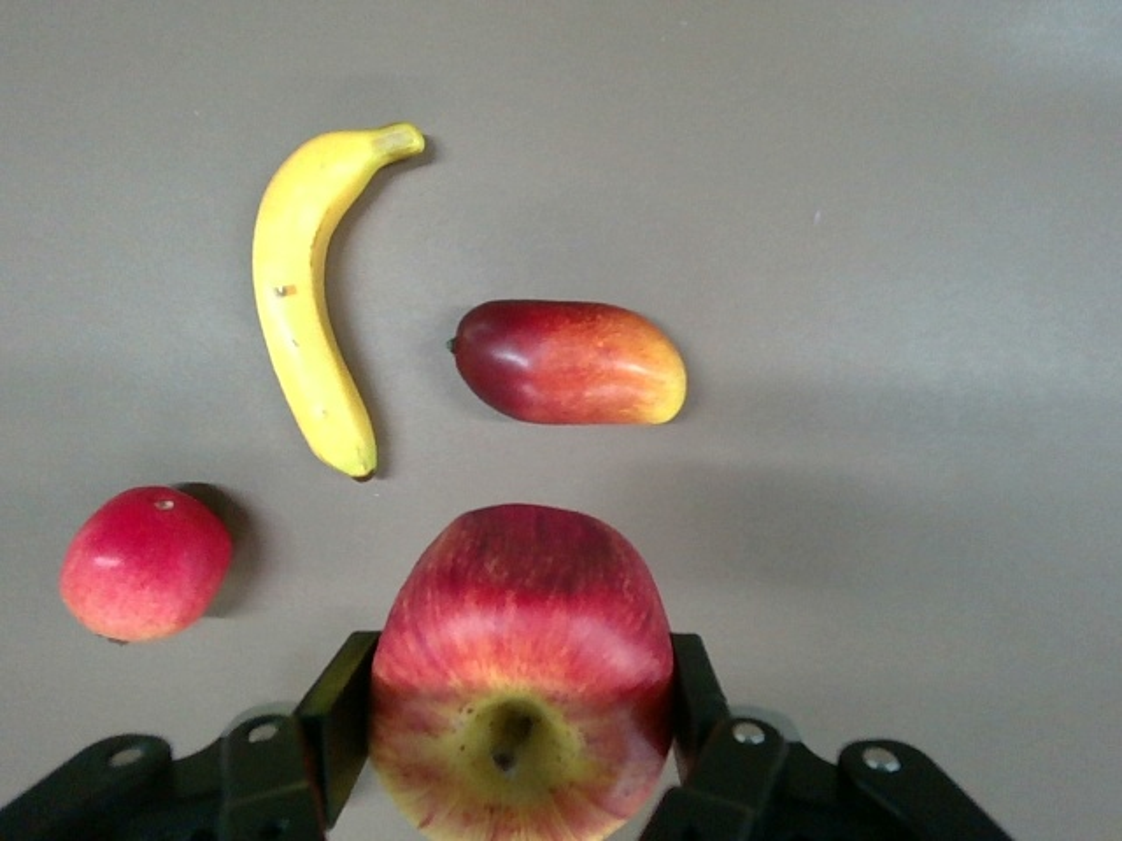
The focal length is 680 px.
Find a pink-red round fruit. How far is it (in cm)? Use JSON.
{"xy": [146, 565], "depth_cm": 33.4}
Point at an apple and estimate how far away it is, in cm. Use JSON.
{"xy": [523, 666], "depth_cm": 12.9}
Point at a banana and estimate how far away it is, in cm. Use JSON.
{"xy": [312, 188], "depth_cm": 34.7}
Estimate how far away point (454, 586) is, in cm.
13.9
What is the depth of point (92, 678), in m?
0.408
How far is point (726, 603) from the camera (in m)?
0.399
